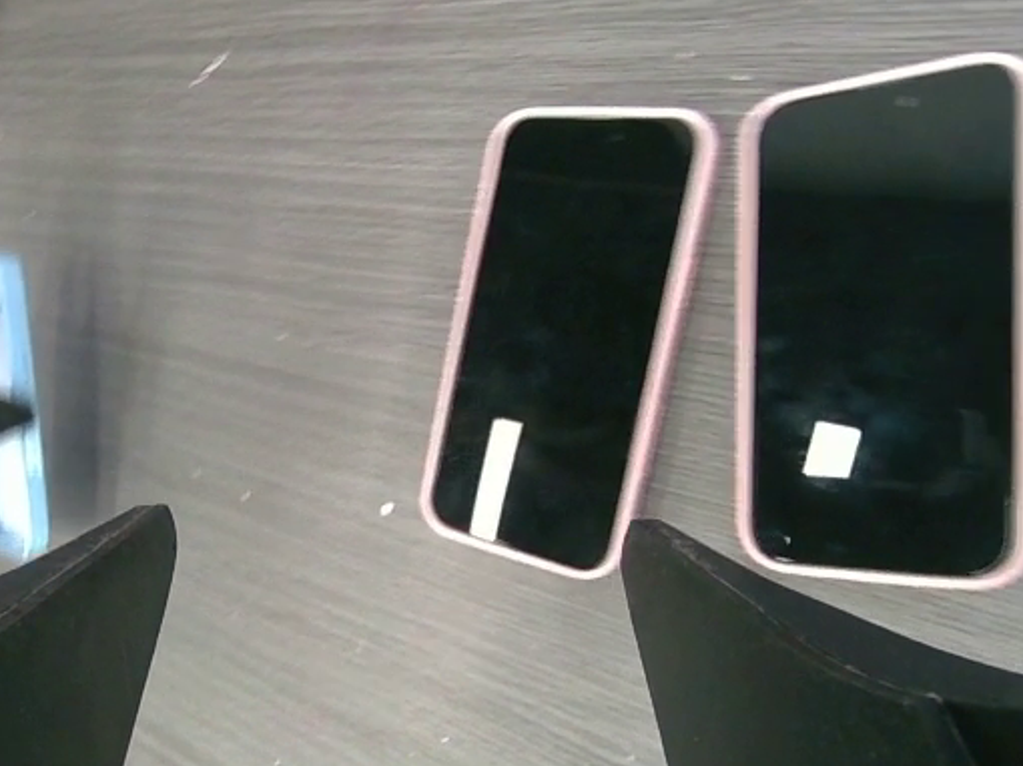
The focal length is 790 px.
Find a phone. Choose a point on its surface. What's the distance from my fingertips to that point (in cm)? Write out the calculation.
Where the fingertips would meet: at (393, 535), depth ≈ 14.9 cm
Phone: at (889, 271), depth ≈ 22.9 cm
Ahead = object depth − fingertip depth = 22.9 − 14.9 = 8.0 cm
Right of the fingertips ≈ 14.4 cm
Down from the fingertips ≈ -6.8 cm
Total distance = √(ahead² + right² + down²) = √(8.0² + 14.4² + (-6.8)²) = 17.8 cm
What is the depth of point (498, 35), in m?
0.31
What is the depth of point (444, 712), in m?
0.32
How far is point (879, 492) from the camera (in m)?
0.23
